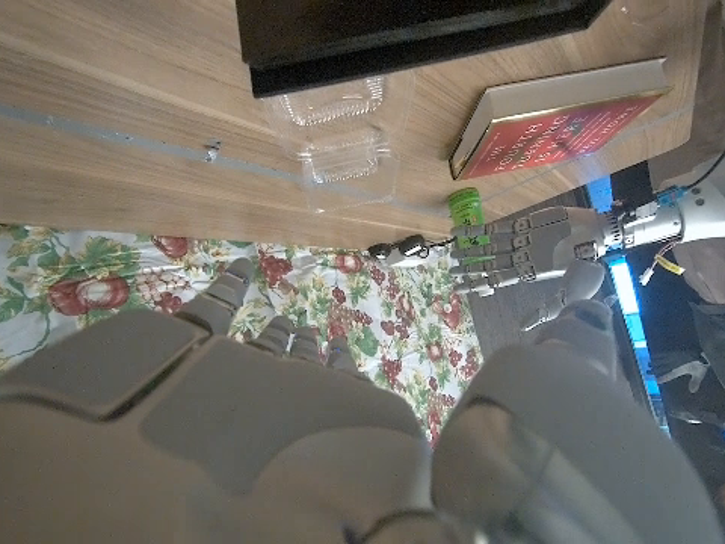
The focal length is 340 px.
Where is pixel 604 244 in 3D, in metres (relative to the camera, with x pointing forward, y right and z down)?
(0.417, 0.304, -0.032)

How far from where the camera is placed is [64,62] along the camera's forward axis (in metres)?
0.273

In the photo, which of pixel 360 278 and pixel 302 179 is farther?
pixel 360 278

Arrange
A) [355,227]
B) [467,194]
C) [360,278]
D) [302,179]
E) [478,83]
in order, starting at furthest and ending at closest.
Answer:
[360,278] → [355,227] → [467,194] → [302,179] → [478,83]

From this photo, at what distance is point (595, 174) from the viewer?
789 millimetres

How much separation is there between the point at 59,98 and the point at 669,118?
33.84 inches

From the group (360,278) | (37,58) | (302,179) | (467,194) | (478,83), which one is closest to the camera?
(37,58)

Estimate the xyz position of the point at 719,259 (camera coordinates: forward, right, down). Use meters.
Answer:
(0.984, 1.065, -0.034)

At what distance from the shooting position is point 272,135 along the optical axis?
0.409 meters

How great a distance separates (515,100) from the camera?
0.401 meters

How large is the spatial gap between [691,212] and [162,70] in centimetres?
54.1

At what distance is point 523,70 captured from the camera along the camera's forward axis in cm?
38.6

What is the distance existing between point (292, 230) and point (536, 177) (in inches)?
21.23

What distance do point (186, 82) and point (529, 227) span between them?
0.443m

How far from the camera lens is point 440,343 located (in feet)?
3.588

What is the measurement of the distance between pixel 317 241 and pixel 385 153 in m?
0.375

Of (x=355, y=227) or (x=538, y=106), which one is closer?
(x=538, y=106)

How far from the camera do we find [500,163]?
51.4cm

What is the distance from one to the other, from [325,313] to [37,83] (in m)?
0.609

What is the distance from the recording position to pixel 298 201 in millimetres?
597

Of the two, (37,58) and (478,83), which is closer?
(37,58)

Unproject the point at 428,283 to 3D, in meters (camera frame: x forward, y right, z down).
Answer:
(1.142, 0.225, 0.037)

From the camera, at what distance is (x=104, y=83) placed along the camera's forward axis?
29.9 centimetres
